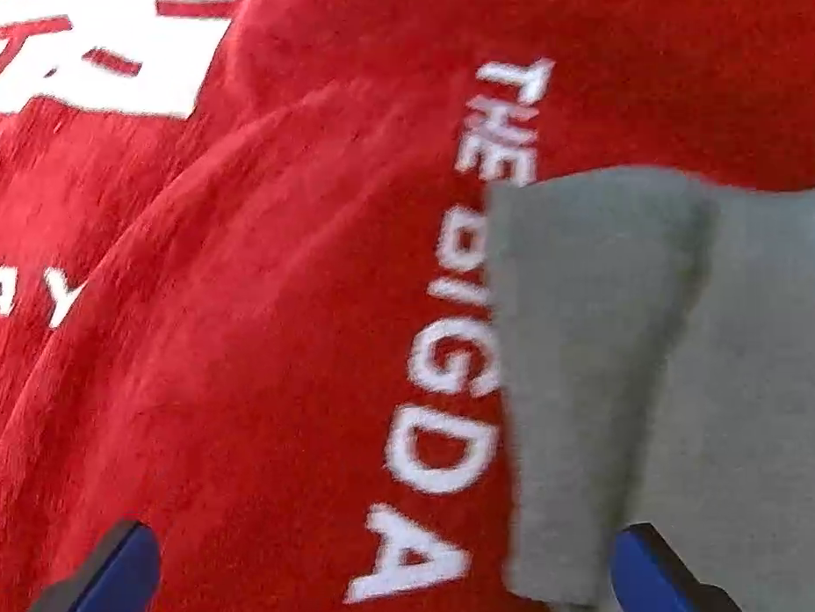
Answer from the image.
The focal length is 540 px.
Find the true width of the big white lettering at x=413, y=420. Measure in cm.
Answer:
3.5
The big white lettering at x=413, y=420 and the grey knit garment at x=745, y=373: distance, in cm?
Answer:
13.5
